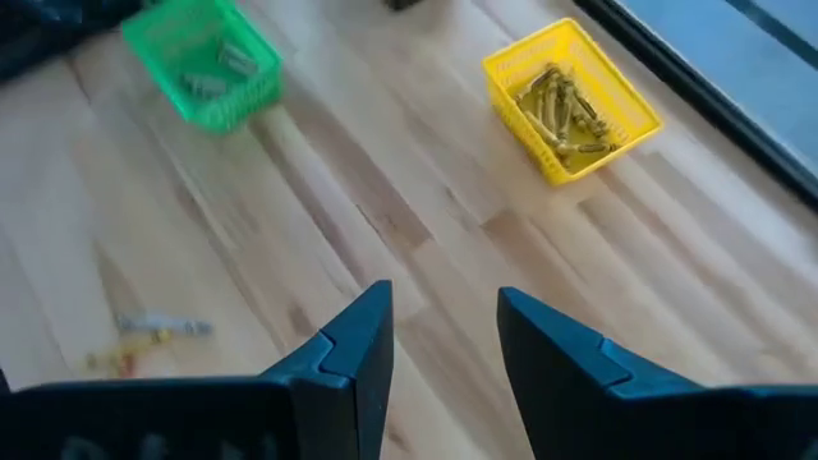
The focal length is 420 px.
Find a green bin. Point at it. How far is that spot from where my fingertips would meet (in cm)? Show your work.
Where the fingertips would meet: at (457, 301), depth ≈ 10.9 cm
Green bin: at (205, 58), depth ≈ 48.8 cm
Forward = object depth − fingertip depth = 48.8 − 10.9 = 37.9 cm
Right of the fingertips ≈ -26.3 cm
Down from the fingertips ≈ -22.4 cm
Total distance = √(forward² + right² + down²) = √(37.9² + (-26.3)² + (-22.4)²) = 51.3 cm
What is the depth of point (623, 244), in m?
0.414
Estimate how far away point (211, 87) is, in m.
0.469
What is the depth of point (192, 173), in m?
0.447
